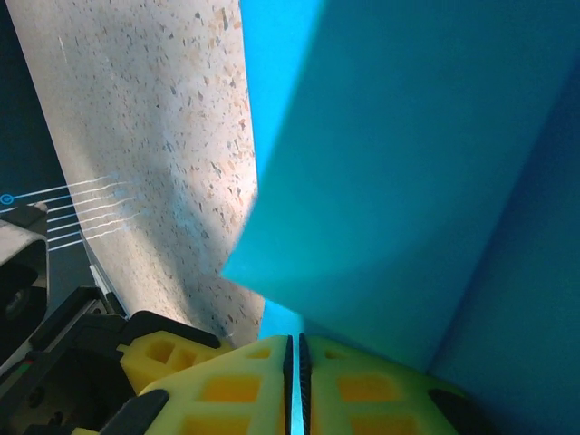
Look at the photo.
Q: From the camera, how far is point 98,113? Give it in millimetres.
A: 230 mm
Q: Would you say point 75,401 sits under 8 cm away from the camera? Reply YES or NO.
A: NO
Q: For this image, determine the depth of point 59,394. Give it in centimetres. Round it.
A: 13 cm
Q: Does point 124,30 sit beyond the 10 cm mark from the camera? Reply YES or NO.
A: YES
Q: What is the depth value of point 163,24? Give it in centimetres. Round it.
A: 11 cm
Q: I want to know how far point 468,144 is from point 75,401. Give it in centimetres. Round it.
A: 16 cm
